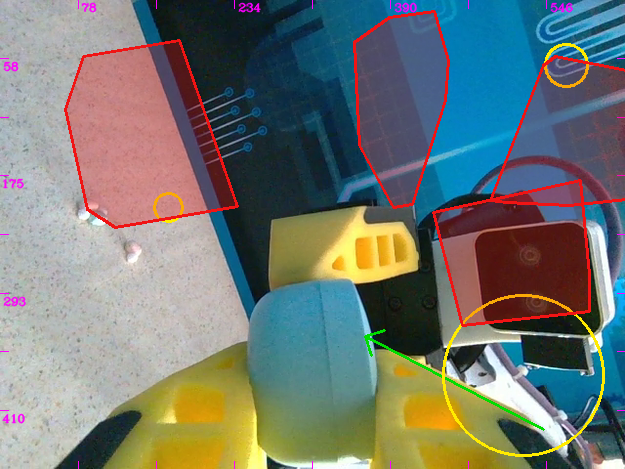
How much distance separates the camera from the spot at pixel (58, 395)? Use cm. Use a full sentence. In camera coordinates, the spot at pixel (58, 395) has a depth of 34.6 centimetres.
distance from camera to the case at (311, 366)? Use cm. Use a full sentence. In this image, the depth of the case at (311, 366) is roughly 7.2 centimetres.
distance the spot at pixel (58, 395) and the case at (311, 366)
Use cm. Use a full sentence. The spot at pixel (58, 395) and the case at (311, 366) are 38.1 centimetres apart.
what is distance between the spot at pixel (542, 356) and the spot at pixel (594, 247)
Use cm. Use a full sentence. The distance of the spot at pixel (542, 356) from the spot at pixel (594, 247) is about 4.8 centimetres.
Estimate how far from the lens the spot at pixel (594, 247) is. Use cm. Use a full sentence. The camera is separated from the spot at pixel (594, 247) by 13.1 centimetres.
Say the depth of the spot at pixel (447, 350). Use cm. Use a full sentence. The distance between the lens and the spot at pixel (447, 350) is 25.0 centimetres.
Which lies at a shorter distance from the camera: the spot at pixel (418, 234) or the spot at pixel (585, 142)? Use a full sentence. Comparing the spot at pixel (418, 234) and the spot at pixel (585, 142), the smaller distance from the camera belongs to the spot at pixel (418, 234).
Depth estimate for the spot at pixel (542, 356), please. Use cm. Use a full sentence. The depth of the spot at pixel (542, 356) is 14.9 centimetres.
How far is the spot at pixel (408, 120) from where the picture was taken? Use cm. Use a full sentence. Along the camera's viewing axis, the spot at pixel (408, 120) is 66.1 centimetres out.
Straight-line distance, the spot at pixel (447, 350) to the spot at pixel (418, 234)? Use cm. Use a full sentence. The estimated distance from the spot at pixel (418, 234) to the spot at pixel (447, 350) is 12.0 centimetres.
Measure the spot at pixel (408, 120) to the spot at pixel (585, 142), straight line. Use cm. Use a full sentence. The distance separating the spot at pixel (408, 120) and the spot at pixel (585, 142) is roughly 28.2 centimetres.
